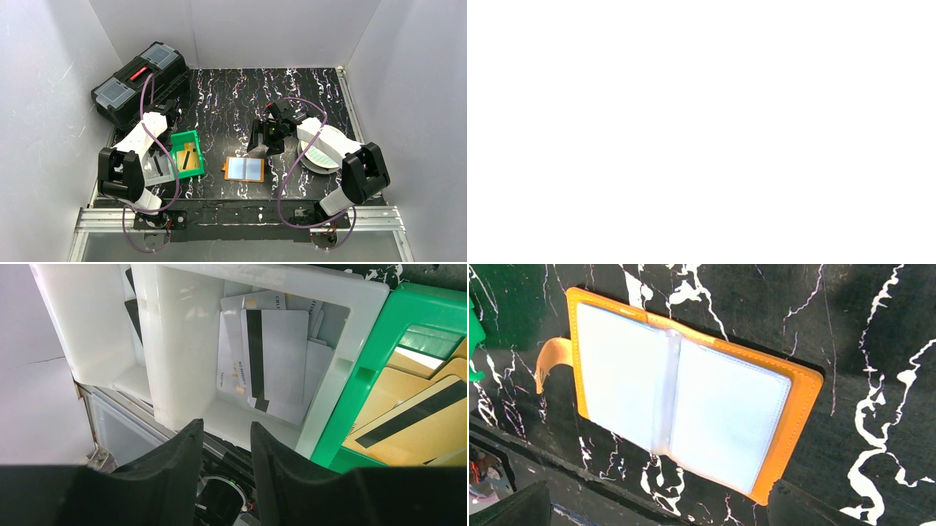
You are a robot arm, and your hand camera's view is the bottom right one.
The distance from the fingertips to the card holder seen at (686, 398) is 9.2 cm.
